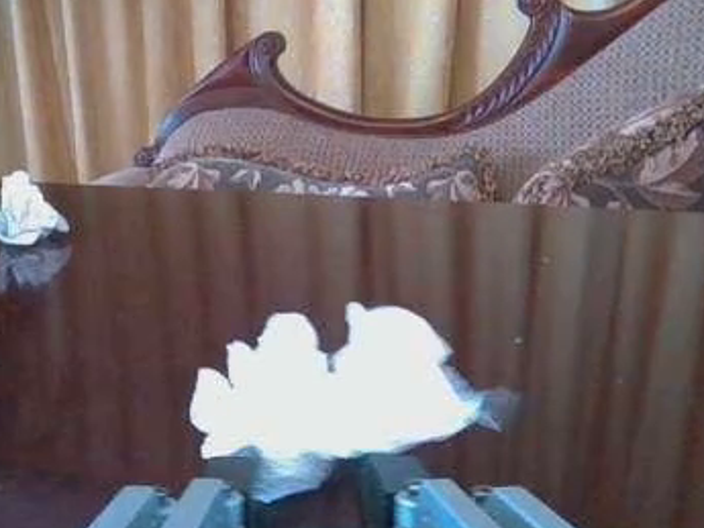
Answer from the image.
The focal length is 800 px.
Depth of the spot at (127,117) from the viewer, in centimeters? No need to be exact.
243 centimeters
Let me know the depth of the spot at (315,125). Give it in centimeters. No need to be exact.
173 centimeters
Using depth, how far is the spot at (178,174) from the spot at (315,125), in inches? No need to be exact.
13 inches
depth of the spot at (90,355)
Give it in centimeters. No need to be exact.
31 centimeters
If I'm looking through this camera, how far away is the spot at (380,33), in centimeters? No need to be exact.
220 centimeters
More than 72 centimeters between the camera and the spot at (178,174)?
Yes
